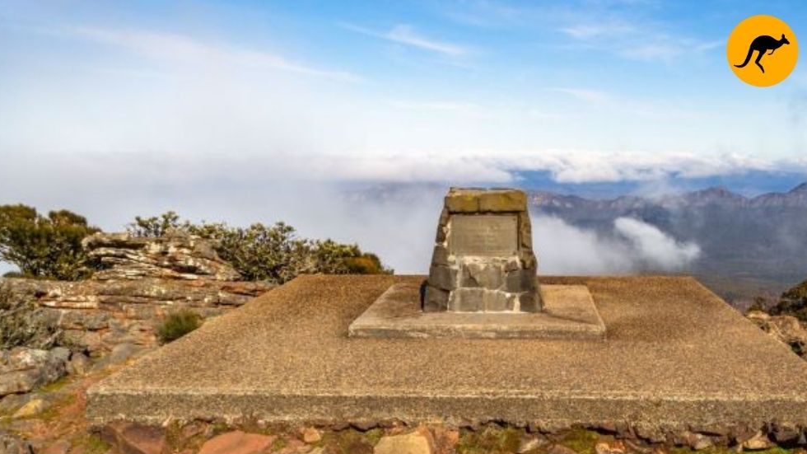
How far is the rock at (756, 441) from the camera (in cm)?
543.8
